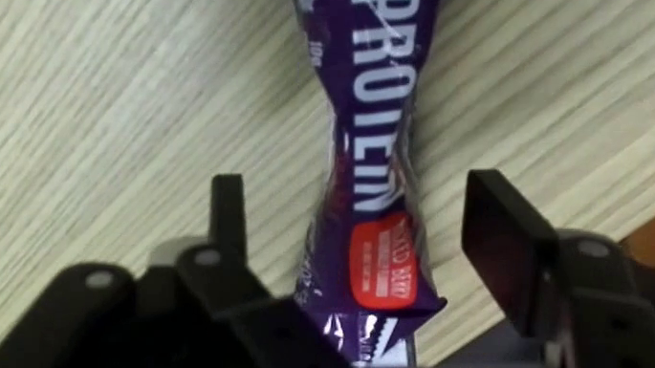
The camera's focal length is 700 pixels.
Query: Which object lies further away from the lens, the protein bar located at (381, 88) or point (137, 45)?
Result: point (137, 45)
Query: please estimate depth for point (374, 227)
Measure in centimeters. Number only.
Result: 18.6
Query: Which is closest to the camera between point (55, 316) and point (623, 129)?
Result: point (55, 316)
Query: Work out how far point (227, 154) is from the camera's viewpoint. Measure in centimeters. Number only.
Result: 21.2
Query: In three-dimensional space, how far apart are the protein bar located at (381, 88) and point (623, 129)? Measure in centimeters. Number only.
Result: 8.0
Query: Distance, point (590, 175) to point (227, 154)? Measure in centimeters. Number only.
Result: 10.6
